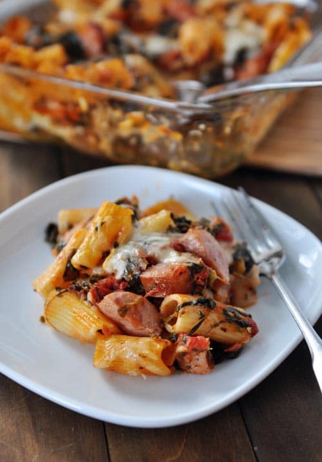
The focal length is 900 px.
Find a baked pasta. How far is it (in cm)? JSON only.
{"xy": [149, 287], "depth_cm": 44.3}
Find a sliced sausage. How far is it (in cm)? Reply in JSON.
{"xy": [173, 279], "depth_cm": 43.9}
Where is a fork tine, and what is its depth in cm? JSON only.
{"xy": [242, 227], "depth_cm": 52.0}
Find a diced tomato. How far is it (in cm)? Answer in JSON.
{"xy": [105, 288], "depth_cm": 44.8}
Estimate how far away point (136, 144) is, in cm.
59.4
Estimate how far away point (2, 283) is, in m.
0.48
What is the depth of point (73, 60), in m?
0.66
